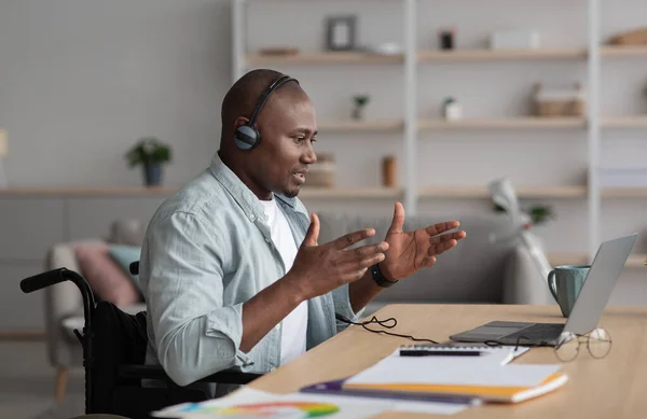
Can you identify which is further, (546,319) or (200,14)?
(200,14)

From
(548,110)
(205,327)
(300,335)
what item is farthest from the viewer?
(548,110)

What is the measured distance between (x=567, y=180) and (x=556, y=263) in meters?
0.59

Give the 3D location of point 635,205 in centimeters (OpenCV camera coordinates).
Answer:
(190, -3, 645)

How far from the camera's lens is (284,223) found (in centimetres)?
239

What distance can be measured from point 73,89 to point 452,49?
2.51 metres

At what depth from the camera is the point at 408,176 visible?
6.42 metres

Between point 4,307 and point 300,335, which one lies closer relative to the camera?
point 300,335

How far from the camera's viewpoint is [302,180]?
2.29 metres

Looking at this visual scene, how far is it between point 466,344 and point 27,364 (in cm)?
427

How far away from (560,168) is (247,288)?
469cm

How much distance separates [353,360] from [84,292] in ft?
2.15

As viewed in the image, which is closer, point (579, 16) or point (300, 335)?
point (300, 335)

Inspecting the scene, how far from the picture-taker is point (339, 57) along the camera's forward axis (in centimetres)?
643

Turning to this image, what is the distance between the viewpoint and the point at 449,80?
660cm

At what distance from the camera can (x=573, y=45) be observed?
6.50 metres

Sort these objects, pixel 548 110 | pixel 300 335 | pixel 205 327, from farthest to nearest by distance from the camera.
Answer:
pixel 548 110 > pixel 300 335 > pixel 205 327

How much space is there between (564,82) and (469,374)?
5241mm

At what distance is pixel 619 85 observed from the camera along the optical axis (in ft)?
21.1

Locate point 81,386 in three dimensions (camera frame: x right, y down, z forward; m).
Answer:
(-1.16, 0.85, 5.09)

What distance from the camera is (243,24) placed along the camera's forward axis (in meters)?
6.75

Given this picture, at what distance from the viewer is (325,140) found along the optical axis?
6.71m

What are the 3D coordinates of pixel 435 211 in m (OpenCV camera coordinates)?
(0.69, 0.01, 6.60)
